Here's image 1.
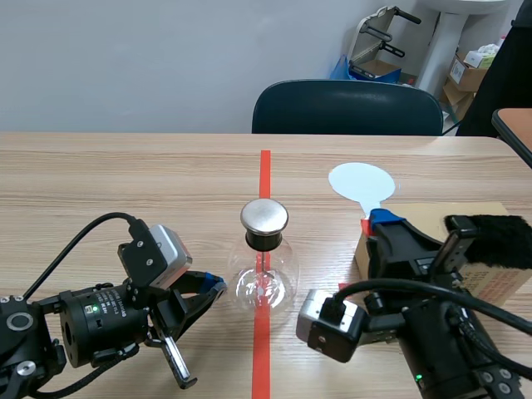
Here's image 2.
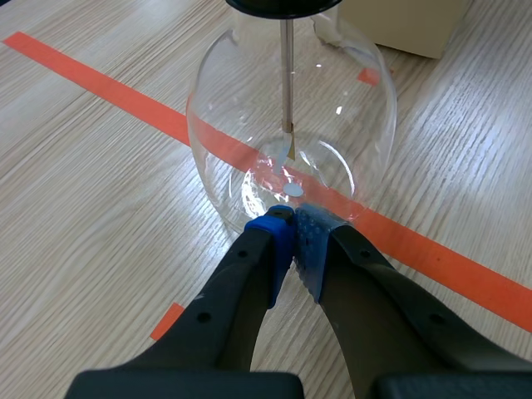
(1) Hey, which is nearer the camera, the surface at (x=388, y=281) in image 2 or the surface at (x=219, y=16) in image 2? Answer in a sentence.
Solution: From the camera's viewpoint, the closer of the surface at (x=388, y=281) in image 2 and the surface at (x=219, y=16) in image 2 is the surface at (x=388, y=281) in image 2.
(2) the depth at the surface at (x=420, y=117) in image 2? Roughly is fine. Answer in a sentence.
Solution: From where the picture was taken, the surface at (x=420, y=117) in image 2 is about 22cm away.
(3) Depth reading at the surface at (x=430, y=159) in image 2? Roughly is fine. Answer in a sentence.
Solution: The photo places the surface at (x=430, y=159) in image 2 at a depth of 20cm.
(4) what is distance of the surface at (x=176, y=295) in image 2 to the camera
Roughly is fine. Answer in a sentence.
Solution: From where the picture was taken, the surface at (x=176, y=295) in image 2 is about 17cm away.
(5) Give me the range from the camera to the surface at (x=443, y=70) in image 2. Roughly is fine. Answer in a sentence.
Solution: The photo places the surface at (x=443, y=70) in image 2 at a depth of 23cm.
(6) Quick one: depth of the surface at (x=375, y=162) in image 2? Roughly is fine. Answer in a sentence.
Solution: The z-distance from the camera to the surface at (x=375, y=162) in image 2 is 20cm.
